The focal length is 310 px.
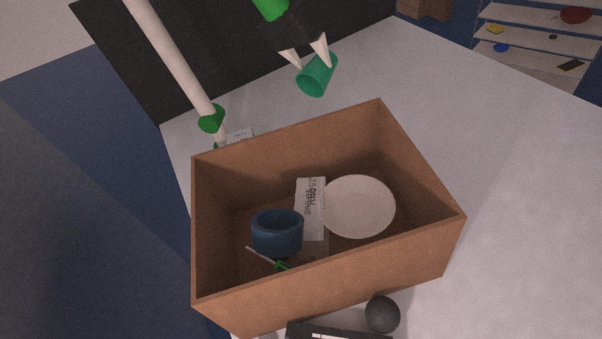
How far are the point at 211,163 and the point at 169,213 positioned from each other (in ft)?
4.893

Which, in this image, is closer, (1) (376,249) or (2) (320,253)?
(1) (376,249)

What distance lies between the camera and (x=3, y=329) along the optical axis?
51.7 centimetres

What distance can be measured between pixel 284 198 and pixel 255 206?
0.245ft

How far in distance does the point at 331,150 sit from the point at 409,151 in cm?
19.6

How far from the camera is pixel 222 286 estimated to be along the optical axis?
1.781 ft

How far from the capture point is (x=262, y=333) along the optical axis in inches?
22.76

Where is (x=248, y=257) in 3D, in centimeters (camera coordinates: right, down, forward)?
(-11.9, 19.9, 69.0)

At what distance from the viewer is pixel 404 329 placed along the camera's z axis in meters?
0.547

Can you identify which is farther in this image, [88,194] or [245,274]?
[88,194]

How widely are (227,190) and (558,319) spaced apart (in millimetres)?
662

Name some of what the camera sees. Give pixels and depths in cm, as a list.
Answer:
- cup (318, 72): 63.8 cm
- ball (382, 314): 51.4 cm
- box (312, 217): 62.2 cm

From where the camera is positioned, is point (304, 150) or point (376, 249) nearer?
point (376, 249)

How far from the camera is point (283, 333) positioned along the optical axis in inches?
22.81

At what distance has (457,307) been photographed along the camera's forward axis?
0.553 m

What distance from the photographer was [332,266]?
434 mm

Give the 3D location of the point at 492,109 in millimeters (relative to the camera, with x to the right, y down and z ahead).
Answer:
(525, -165, 844)

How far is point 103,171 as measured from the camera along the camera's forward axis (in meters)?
2.337
